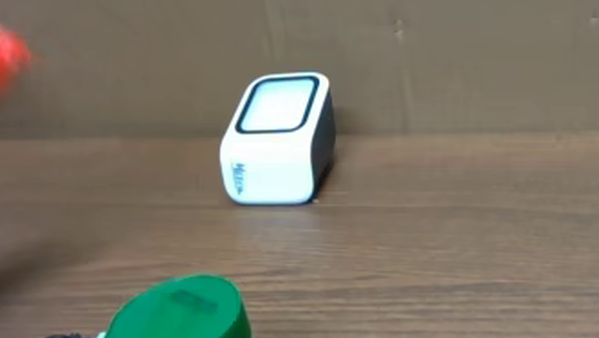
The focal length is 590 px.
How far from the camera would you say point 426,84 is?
61.2cm

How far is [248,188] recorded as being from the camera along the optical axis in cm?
55.1

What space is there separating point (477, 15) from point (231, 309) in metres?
0.404

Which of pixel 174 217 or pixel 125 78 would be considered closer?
pixel 174 217

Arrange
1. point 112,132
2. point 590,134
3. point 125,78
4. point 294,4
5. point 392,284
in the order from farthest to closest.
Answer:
1. point 112,132
2. point 125,78
3. point 294,4
4. point 590,134
5. point 392,284

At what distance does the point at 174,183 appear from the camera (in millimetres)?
640

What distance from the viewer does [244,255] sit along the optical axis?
0.486 m

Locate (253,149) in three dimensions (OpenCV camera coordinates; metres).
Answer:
(-0.040, -0.018, 0.537)

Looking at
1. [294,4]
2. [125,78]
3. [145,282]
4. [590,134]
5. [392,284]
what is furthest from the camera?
[125,78]

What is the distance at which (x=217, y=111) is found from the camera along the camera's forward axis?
0.735m

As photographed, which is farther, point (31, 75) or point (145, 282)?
point (31, 75)

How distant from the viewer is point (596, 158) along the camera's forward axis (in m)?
0.512

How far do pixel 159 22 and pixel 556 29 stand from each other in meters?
0.447

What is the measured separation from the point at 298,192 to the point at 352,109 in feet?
0.543

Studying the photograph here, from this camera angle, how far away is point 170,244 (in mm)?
526

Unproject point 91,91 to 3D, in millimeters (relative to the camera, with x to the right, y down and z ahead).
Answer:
(-269, -102, 801)

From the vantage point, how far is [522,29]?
547 millimetres

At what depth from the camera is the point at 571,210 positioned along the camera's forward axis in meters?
0.446

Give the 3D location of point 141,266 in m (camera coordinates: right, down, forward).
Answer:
(-0.127, 0.079, 0.501)

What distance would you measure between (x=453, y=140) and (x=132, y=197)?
13.34 inches

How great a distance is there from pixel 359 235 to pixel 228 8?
1.071ft

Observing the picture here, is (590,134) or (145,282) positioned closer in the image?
(145,282)

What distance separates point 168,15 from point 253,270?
36.8 cm
